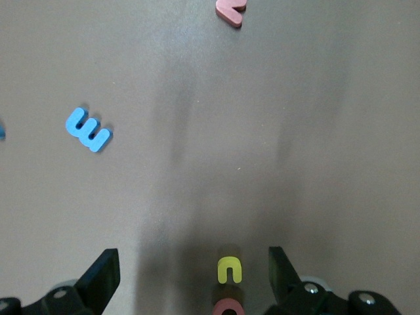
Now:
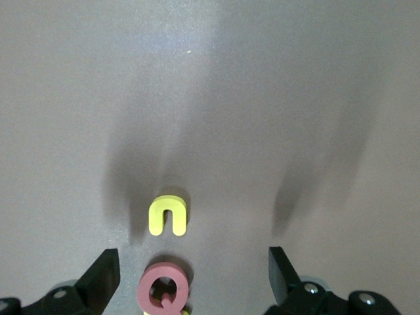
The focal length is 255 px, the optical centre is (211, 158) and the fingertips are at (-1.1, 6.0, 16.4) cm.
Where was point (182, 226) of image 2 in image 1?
[239, 276]
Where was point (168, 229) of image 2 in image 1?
[230, 279]
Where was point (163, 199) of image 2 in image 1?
[226, 261]
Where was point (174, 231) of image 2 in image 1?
[234, 280]
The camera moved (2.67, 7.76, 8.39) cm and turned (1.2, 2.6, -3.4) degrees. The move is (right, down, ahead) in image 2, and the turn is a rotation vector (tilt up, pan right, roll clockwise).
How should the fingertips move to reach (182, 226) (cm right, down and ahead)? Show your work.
Same point in image 1: (239, 276)
Lens distortion: small
With the camera's turn undone = (239, 276) rotated by (-1.2, -2.6, 3.4) degrees = (220, 283)
Shift in y = 283 − 226 = 57 px
Pixels from centre = 283 − 158 = 125 px
Depth = (focal length × move down − pixels from centre × move ahead) ÷ shift = (255 × 7.76 − 125 × 8.39) ÷ 57 = (1978.8 − 1048.75) ÷ 57 = 930.05 ÷ 57 = 16.3 cm
Right of the camera = (x − centre x) × depth ÷ focal length = (182 − 211) × 16.3 ÷ 255 = -1.9 cm
Down from the camera = (y − centre y) × depth ÷ focal length = (226 − 158) × 16.3 ÷ 255 = 4.3 cm
From the fingertips = (right, down, depth) − fingertips = (-1.9, 4.3, 16.3) − (-1.1, 6.0, 16.4) = (-0.8, -1.7, -0.1) cm
Would the fingertips close on that exact spot? maybe
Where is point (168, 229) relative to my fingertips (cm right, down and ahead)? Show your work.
Same point in image 1: (230, 279)
Lens distortion: small
With the camera's turn undone = (230, 279) rotated by (-1.2, -2.6, 3.4) degrees = (211, 286)
Shift in y = 286 − 229 = 57 px
Pixels from centre = 286 − 158 = 128 px
Depth = (focal length × move down − pixels from centre × move ahead) ÷ shift = (255 × 7.76 − 128 × 8.39) ÷ 57 = (1978.8 − 1073.92) ÷ 57 = 904.88 ÷ 57 = 15.9 cm
Right of the camera = (x − centre x) × depth ÷ focal length = (168 − 211) × 15.9 ÷ 255 = -2.7 cm
Down from the camera = (y − centre y) × depth ÷ focal length = (229 − 158) × 15.9 ÷ 255 = 4.4 cm
From the fingertips = (right, down, depth) − fingertips = (-2.7, 4.4, 15.9) − (-1.1, 6.0, 16.4) = (-1.6, -1.6, -0.5) cm
Would the fingertips close on that exact spot? maybe
